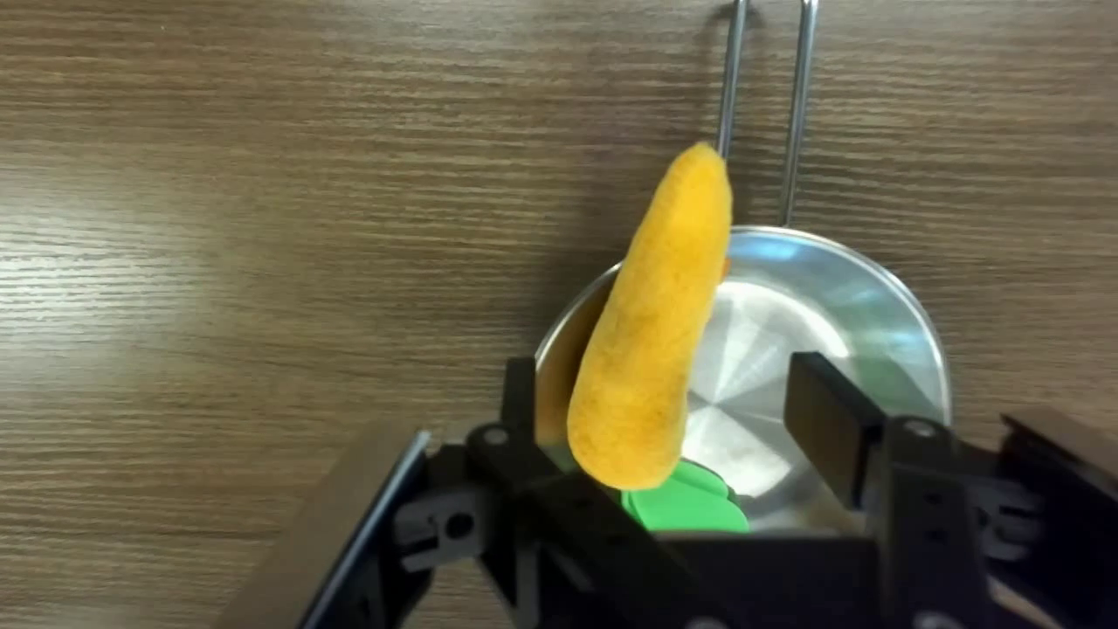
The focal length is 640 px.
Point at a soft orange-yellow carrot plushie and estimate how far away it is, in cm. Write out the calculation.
Location: (626, 416)
Edge pixels: (606, 303), (704, 326)
Size in the image = sqrt((704 - 606)^2 + (326 - 303)^2) = 101 px
True size ≈ 2.8 cm
Distance = focal length * true size / size in the image = 640 * 2.8 / 101 = 17.7 cm
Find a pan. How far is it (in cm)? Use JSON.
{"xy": [809, 298], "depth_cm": 21.0}
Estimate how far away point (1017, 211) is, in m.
0.208
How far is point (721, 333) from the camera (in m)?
0.219
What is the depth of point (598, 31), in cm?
19.3
